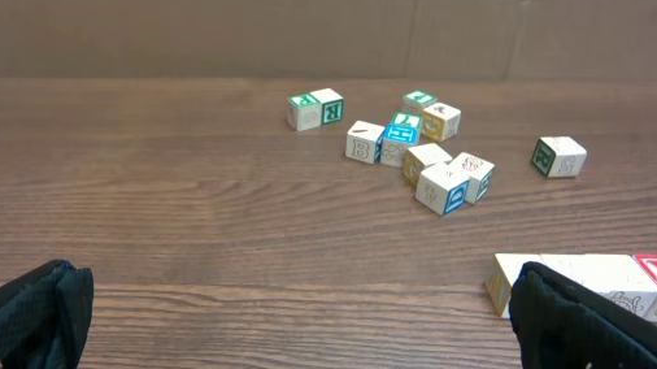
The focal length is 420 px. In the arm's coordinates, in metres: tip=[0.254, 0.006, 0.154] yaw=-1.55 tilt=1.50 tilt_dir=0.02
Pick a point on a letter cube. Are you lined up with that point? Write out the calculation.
Letter cube: at (444, 181)
Spot straight below the gripper: below the image
Gap right in the image: about 0.134 m
Gap up in the image: about 0.217 m
Image right, in the arm's axes = (cos(yaw), sin(yaw)) = (cos(-1.55), sin(-1.55)) = (0.021, -1.000)
Image up, in the arm's axes = (-sin(yaw), cos(yaw)) = (1.000, 0.021)
Move = gap right * image right + gap up * image up = 0.134 * (0.021, -1.000) + 0.217 * (1.000, 0.021) = (0.220, -0.129) m
Target = tip + move = (0.254, 0.006) + (0.220, -0.129) = (0.474, -0.123) m
Length of the move = sqrt(0.220^2 + (-0.129)^2) = 0.255 m
Lined up (within 0.02 m)? 0.255 >= 0.02, so no
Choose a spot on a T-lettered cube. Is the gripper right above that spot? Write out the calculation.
T-lettered cube: at (560, 155)
Spot straight below the gripper: below the image
Gap right in the image: about 0.254 m
Gap up in the image: about 0.261 m
Image right, in the arm's axes = (cos(yaw), sin(yaw)) = (cos(-1.55), sin(-1.55)) = (0.021, -1.000)
Image up, in the arm's axes = (-sin(yaw), cos(yaw)) = (1.000, 0.021)
Move = gap right * image right + gap up * image up = 0.254 * (0.021, -1.000) + 0.261 * (1.000, 0.021) = (0.266, -0.249) m
Target = tip + move = (0.254, 0.006) + (0.266, -0.249) = (0.520, -0.243) m
Length of the move = sqrt(0.266^2 + (-0.249)^2) = 0.364 m
Lined up (within 0.02 m)? 0.364 >= 0.02, so no
